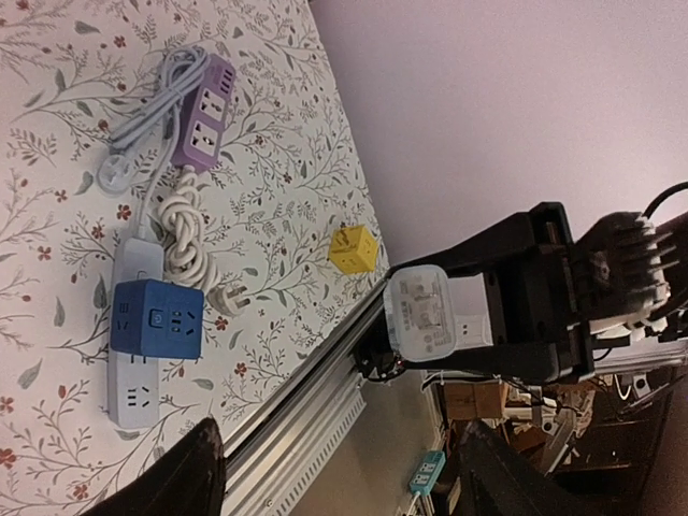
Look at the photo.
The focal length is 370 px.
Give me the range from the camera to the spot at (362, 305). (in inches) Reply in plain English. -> The range from the camera to the spot at (362, 305) is 27.4 inches.
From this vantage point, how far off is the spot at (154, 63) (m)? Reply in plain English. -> The camera is separated from the spot at (154, 63) by 0.356 metres.
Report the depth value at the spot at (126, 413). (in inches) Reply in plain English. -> Looking through the camera, the spot at (126, 413) is about 10.3 inches away.
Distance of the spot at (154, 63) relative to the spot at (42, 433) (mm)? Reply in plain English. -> The spot at (154, 63) lies at a distance from the spot at (42, 433) of about 404 millimetres.
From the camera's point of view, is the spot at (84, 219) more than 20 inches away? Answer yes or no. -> no
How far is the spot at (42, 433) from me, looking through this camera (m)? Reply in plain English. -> The depth of the spot at (42, 433) is 0.210 metres.
